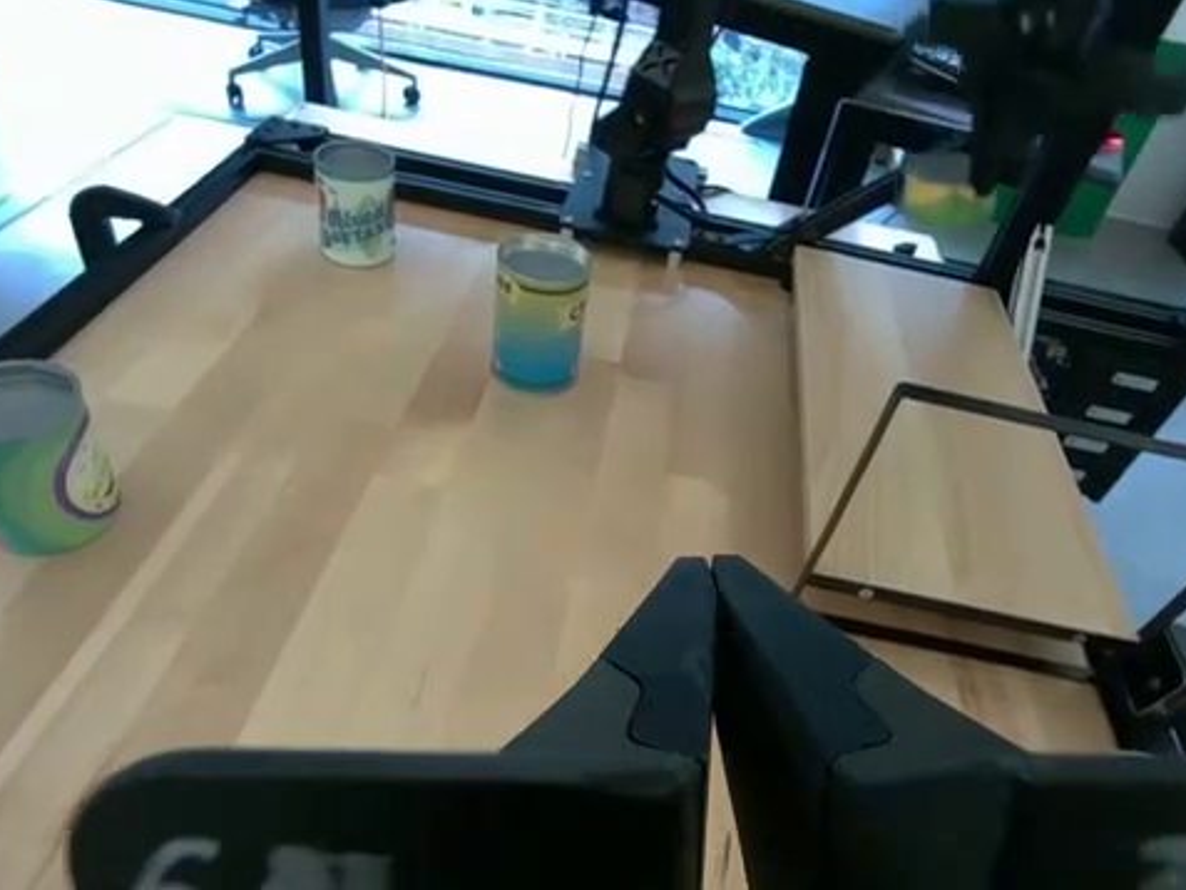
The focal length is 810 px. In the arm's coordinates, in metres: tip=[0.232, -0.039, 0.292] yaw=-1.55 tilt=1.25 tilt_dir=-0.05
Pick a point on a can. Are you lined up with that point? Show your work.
Can: at (8, 408)
Going straight down, the gripper lands: below the image
Offset right in the image ≈ -0.283 m
Offset up in the image ≈ 0.253 m
Image right, in the arm's axes = (cos(yaw), sin(yaw)) = (cos(-1.55), sin(-1.55)) = (0.021, -1.000)
Image up, in the arm's axes = (-sin(yaw), cos(yaw)) = (1.000, 0.021)
Move = offset right × image right + offset up × image up = -0.283 × (0.021, -1.000) + 0.253 × (1.000, 0.021) = (0.247, 0.288) m
Target = tip + move = (0.232, -0.039) + (0.247, 0.288) = (0.479, 0.249) m
Length of the move = √(0.247² + 0.288²) = 0.379 m
Lined up (within 0.02 m)? 0.379 ≥ 0.02, so no
